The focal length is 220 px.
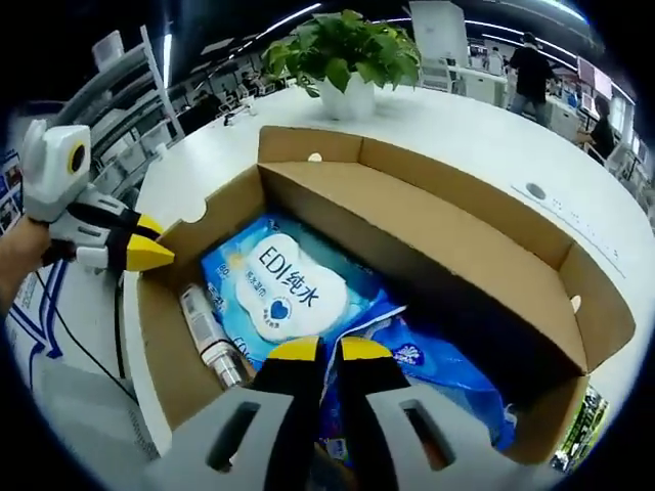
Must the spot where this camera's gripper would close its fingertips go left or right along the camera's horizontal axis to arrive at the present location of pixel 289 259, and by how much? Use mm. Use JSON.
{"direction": "left", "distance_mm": 43}

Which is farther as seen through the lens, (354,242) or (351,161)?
(351,161)

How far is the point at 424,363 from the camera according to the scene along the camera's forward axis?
0.091 meters

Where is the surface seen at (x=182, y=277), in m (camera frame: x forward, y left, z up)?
(0.183, 0.149, -0.037)

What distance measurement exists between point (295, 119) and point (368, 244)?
0.612 metres

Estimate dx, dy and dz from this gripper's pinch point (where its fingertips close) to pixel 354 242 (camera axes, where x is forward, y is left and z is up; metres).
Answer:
(0.008, -0.005, 0.055)

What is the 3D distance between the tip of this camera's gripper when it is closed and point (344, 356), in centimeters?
4.6

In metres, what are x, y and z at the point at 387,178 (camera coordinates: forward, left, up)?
(0.235, -0.068, 0.073)

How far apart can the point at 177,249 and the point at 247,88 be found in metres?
6.275

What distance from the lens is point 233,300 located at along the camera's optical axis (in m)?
0.174

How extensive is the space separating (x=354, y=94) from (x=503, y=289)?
505mm

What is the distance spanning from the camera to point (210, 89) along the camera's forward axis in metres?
4.253

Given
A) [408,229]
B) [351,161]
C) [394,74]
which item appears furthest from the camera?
[394,74]

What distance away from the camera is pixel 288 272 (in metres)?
0.167

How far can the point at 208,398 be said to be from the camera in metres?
0.101

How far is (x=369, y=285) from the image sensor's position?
0.137m

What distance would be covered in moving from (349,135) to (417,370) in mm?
266

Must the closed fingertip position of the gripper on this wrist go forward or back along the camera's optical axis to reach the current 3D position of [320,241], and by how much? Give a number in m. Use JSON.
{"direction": "forward", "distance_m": 0.043}

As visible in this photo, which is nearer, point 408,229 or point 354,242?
point 408,229

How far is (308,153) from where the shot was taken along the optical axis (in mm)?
230

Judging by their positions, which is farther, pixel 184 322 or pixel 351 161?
pixel 351 161

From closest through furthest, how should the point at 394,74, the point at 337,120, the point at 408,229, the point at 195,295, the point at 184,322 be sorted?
1. the point at 408,229
2. the point at 184,322
3. the point at 195,295
4. the point at 394,74
5. the point at 337,120

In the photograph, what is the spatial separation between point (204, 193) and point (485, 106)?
2.980 ft

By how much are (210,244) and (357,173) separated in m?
0.169

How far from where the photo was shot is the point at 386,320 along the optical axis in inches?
4.61

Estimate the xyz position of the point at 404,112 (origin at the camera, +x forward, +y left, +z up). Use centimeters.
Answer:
(47.6, -20.5, 34.8)

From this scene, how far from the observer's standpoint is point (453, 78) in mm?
1885
